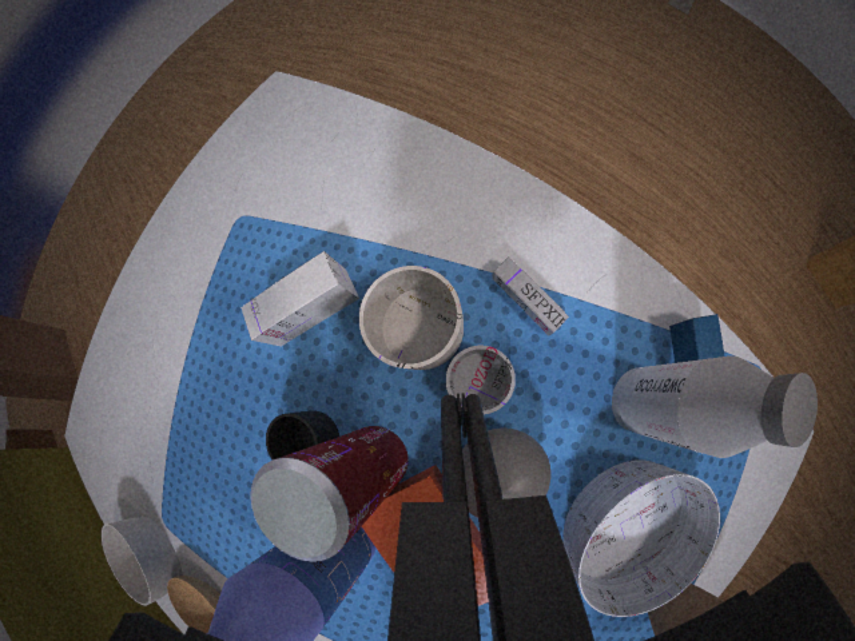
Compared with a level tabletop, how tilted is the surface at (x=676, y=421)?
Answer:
Approx. 90°
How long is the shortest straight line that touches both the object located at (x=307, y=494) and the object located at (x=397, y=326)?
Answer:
Approx. 5.0 centimeters
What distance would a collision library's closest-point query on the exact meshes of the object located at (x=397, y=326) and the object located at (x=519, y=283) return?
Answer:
Approx. 3.5 centimeters
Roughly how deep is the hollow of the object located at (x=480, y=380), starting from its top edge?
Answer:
Approx. 2.6 centimeters
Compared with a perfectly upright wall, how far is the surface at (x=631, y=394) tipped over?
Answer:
Approx. 0°
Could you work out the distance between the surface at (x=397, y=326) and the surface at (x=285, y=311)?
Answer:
Approx. 8.9 centimeters
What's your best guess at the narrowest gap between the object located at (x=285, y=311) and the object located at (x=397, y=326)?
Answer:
Approx. 2.4 centimeters
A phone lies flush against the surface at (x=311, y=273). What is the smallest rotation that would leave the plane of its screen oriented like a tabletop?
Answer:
Approx. 0°
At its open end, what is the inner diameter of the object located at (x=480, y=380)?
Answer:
Approx. 4.3 centimeters
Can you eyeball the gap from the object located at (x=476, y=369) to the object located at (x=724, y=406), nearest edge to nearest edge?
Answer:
Approx. 8.5 centimeters
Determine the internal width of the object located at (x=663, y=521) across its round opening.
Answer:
Approx. 11.6 centimeters
